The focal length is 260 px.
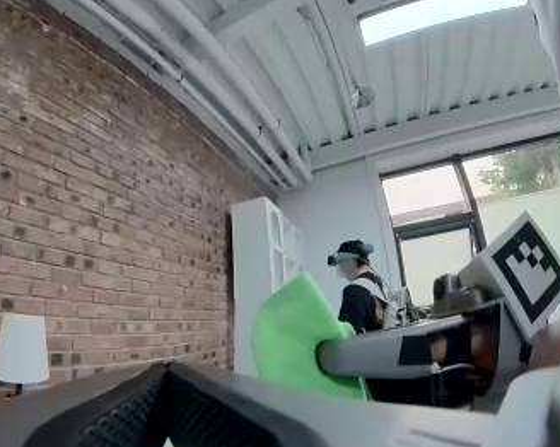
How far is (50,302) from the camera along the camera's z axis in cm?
57.5

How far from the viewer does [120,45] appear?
1.17 m

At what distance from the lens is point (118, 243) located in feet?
3.00

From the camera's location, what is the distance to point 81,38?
0.89 metres

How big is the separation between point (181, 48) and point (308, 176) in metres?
1.96

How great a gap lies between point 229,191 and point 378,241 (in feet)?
5.51

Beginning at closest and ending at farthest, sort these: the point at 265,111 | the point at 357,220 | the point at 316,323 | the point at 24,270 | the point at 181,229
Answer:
the point at 316,323
the point at 24,270
the point at 181,229
the point at 265,111
the point at 357,220

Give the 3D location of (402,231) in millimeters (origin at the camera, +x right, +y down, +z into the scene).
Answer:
(1394, 75, 3097)

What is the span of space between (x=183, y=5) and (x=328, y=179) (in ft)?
8.00

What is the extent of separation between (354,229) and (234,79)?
6.499 ft

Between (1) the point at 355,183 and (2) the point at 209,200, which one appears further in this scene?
(1) the point at 355,183

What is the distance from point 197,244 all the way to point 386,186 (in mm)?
2613

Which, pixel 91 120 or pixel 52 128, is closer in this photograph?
pixel 52 128

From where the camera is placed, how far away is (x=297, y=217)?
312.1cm

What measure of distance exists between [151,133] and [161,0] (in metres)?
0.71

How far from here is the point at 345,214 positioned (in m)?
3.02

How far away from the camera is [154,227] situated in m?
1.15

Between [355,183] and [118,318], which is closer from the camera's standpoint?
[118,318]

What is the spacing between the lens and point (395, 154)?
315.0cm

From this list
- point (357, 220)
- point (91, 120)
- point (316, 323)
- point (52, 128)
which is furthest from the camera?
point (357, 220)

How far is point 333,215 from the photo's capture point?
119.90 inches

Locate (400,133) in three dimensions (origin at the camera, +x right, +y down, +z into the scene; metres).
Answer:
(1.431, -1.011, 3.095)

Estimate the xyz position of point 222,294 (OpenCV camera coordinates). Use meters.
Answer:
(-0.357, 0.471, 1.655)
